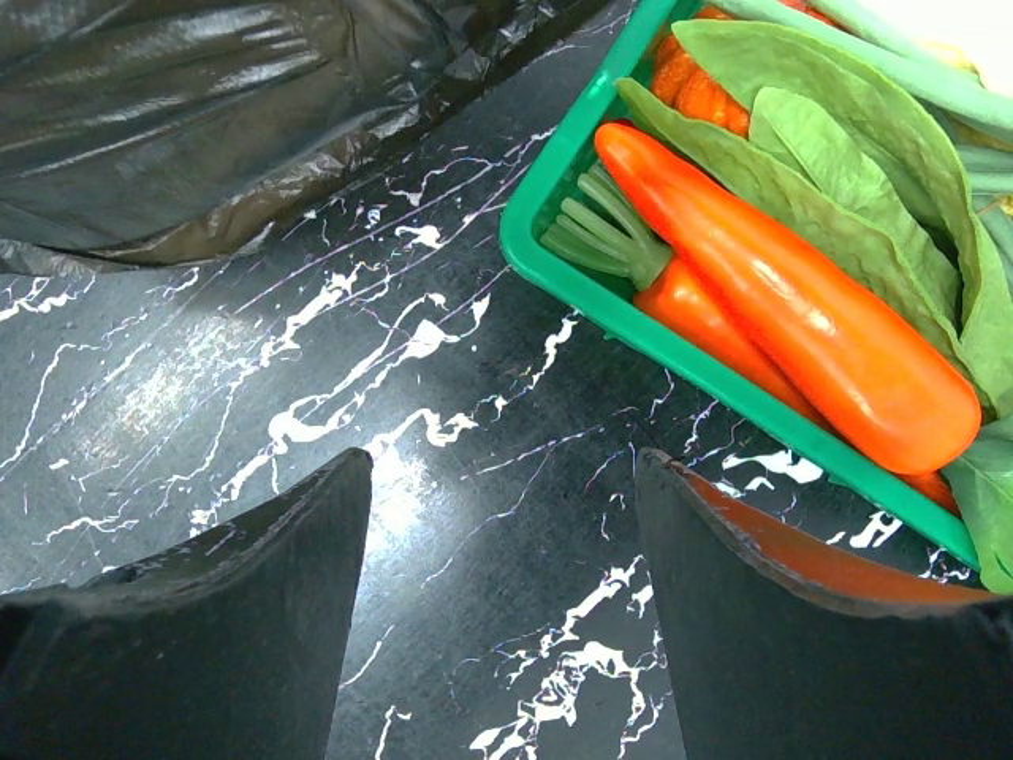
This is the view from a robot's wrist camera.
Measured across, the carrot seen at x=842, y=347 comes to 37 mm.
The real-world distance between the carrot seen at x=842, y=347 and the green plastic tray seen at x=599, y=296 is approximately 88 mm.
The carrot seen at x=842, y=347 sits 219 mm from the camera.
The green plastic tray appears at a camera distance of 229 mm.
